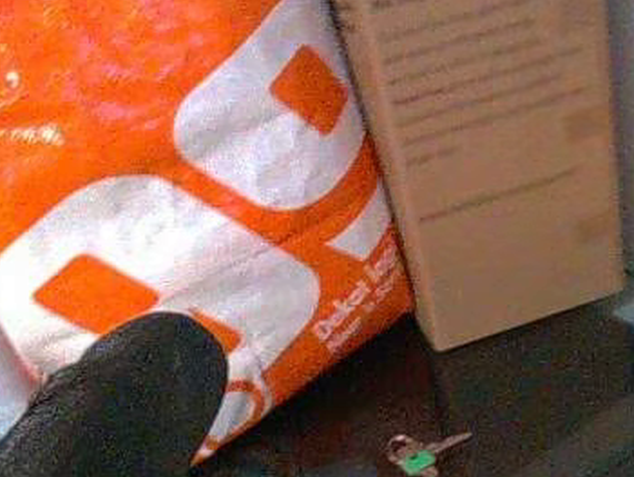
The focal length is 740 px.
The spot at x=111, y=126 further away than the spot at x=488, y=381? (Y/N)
N
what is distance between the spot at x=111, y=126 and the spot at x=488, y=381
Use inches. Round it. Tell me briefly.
About 13 in, straight-line.
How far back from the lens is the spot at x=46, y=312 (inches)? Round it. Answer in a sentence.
It's 20 in away.
